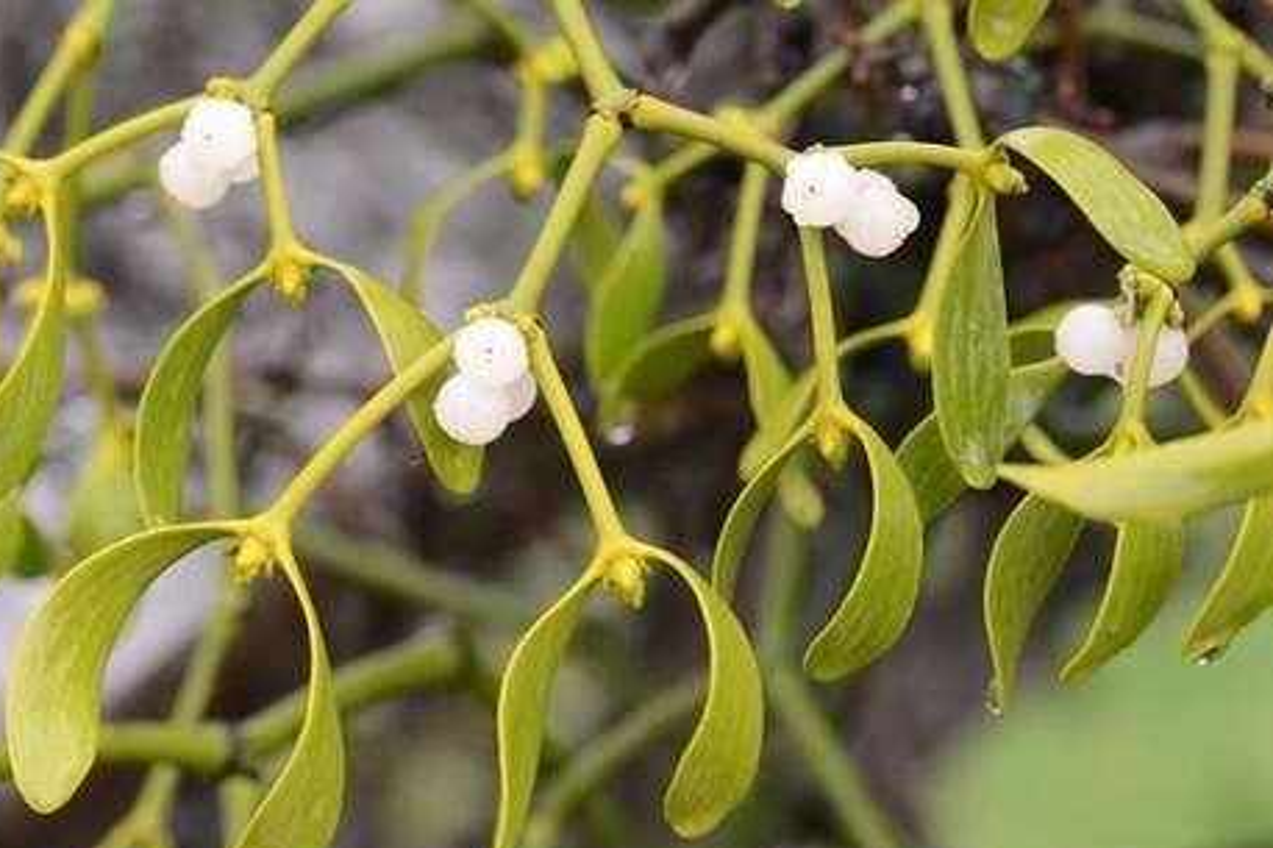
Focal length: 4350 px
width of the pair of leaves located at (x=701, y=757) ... 30 mm
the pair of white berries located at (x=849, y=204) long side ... 16 mm
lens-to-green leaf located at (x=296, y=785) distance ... 467 mm
